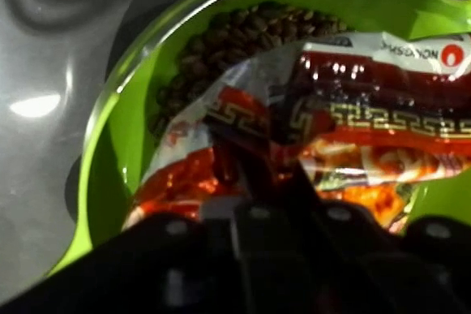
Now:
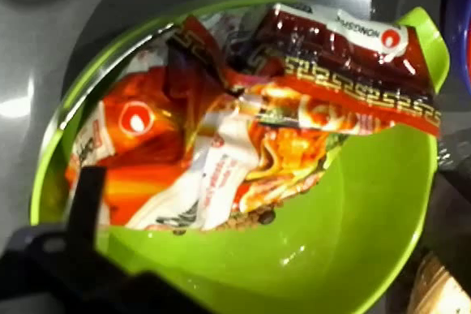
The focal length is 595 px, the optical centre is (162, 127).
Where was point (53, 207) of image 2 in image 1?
[103, 181]
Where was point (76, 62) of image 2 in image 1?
[124, 36]
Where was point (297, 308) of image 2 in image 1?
hidden
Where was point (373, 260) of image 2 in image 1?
hidden
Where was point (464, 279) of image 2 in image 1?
on the gripper
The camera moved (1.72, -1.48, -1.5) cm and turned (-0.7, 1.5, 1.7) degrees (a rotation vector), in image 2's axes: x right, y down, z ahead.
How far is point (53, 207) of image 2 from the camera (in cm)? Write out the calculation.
Match in image 1: (103, 181)
Lens distortion: small
With the camera's turn undone = (103, 181) rotated by (0.7, -1.5, -1.7) degrees = (89, 176)
Parallax in x = 89 - 53 = 36 px
Pixels from centre = 89 - 162 = -73 px
Depth = (focal length * move right - pixels from centre * move ahead) / parallax = (595 * 1.72 - (-73) * (-1.5)) / 36 = (1023.4 - 109.5) / 36 = 913.9 / 36 = 25.4 cm
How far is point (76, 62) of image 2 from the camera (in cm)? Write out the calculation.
Match in image 1: (124, 36)
Lens distortion: small
With the camera's turn undone = (124, 36) rotated by (0.7, -1.5, -1.7) degrees = (105, 30)
Parallax in y = 30 - 62 = -32 px
Pixels from centre = 30 - 127 = -97 px
Depth = (focal length * move down - pixels from centre * move ahead) / parallax = (595 * (-1.48) - (-97) * (-1.5)) / (-32) = (-880.6 - 145.5) / (-32) = -1026.1 / (-32) = 32.1 cm
